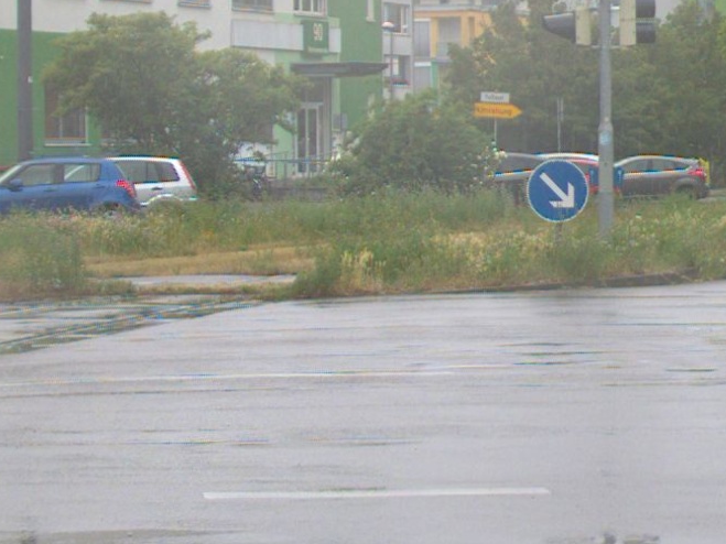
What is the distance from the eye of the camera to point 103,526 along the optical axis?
14.5m

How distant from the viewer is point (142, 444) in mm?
18205

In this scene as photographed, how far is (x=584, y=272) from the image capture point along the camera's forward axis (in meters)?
35.3

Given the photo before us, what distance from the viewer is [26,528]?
1457 centimetres

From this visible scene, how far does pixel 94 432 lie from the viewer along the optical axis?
61.8ft

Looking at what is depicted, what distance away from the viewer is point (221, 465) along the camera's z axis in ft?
55.4

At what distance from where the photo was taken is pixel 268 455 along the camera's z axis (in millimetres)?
17633
